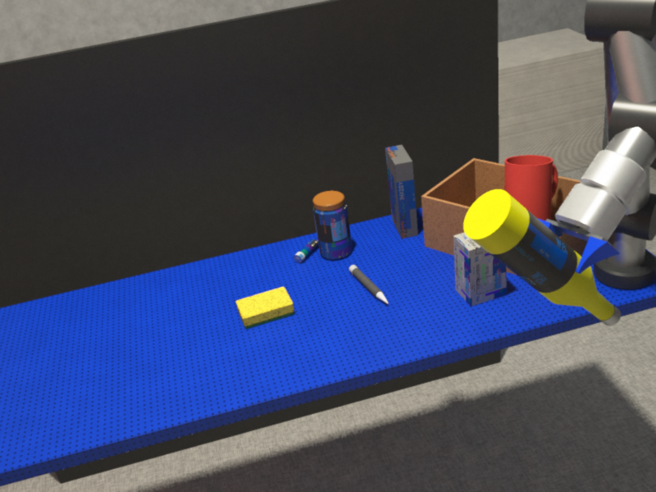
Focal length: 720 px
Prompt: Tell me if the sponge at pixel x=265, y=307 is nearer to the camera than 3 m. Answer in JSON.
Response: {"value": true}

Prompt: Hey, which is nearer the camera, the bottle at pixel x=535, y=253 or the box at pixel x=477, y=272? Answer in JSON.
Response: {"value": "bottle"}

Prompt: How far off is the jar at pixel x=332, y=225 from whoever took this picture, in metres? Answer in JSON.
Response: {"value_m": 1.47}

Prompt: Check if the surface at x=33, y=471 is closer to camera than the surface at x=349, y=454. Answer in JSON.
Response: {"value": true}

Prompt: the depth at the surface at x=342, y=152, in metres? Answer in JSON.
Response: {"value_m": 1.90}

Prompt: How far back from the lens is the surface at x=471, y=168, in metres? Answer in JSON.
Response: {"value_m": 1.57}

Prompt: How far is the surface at x=651, y=277 from where the picture was taken, in metres? Answer in JSON.
Response: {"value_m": 1.30}

Prompt: Let me know the depth of the surface at x=503, y=267. Report lengths in metres. Answer in JSON.
Response: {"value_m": 1.30}

